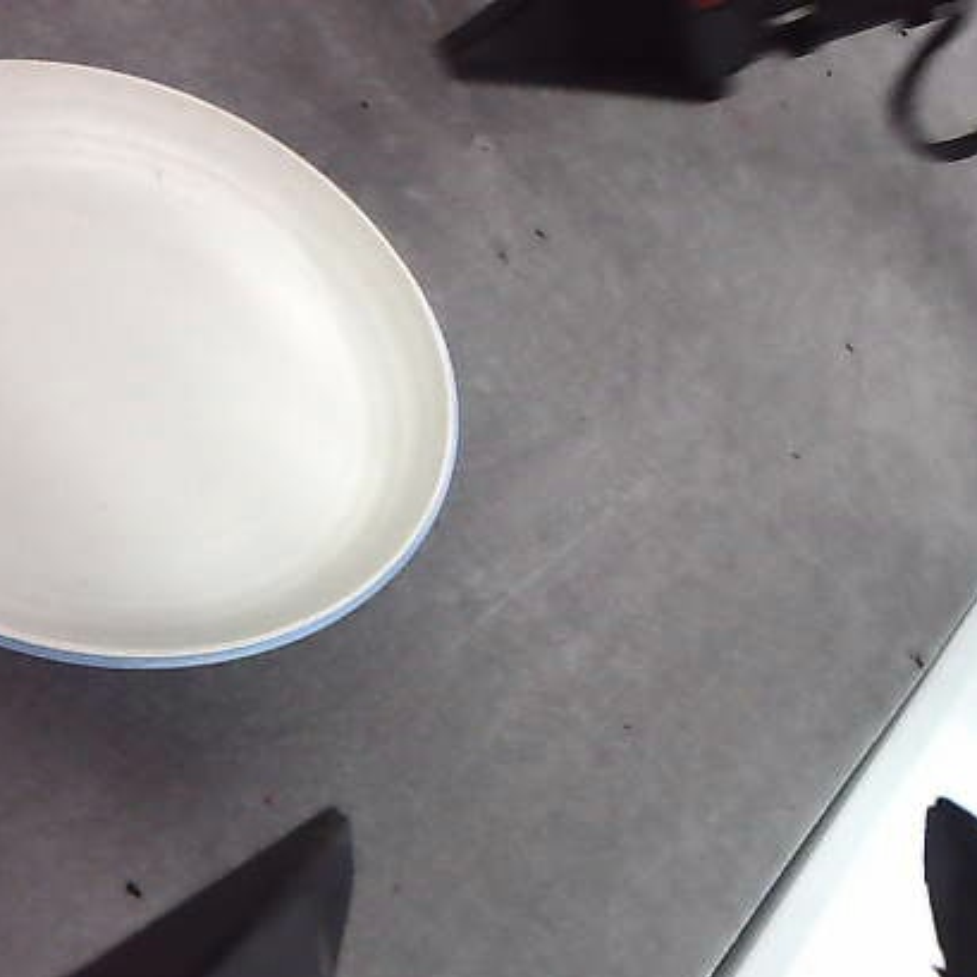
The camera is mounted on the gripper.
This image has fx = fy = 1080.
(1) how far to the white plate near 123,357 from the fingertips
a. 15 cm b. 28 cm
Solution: b
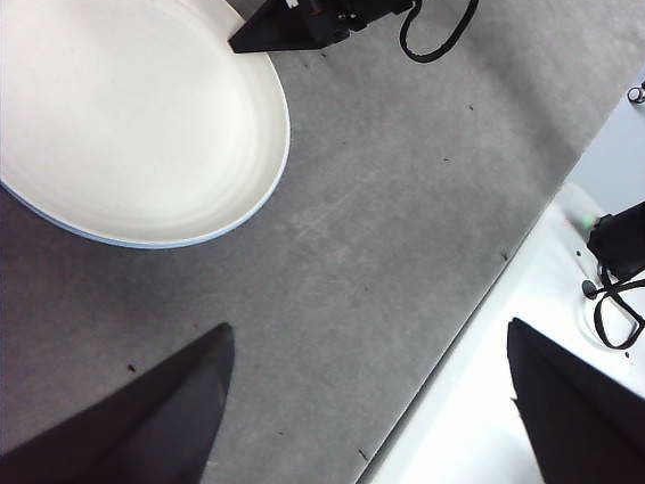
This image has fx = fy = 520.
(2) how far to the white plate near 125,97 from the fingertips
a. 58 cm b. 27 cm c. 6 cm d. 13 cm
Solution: b
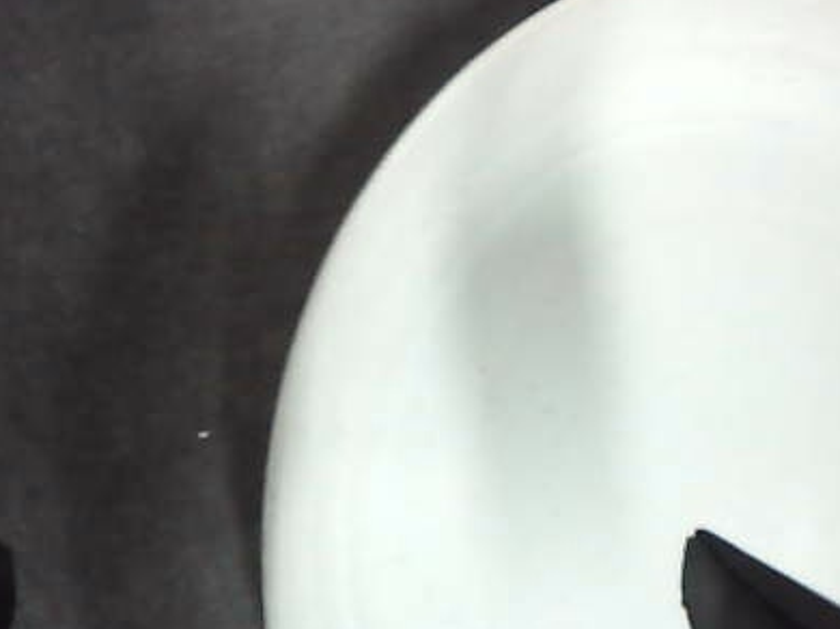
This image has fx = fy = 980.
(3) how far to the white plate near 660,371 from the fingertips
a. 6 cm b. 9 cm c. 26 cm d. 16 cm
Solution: b
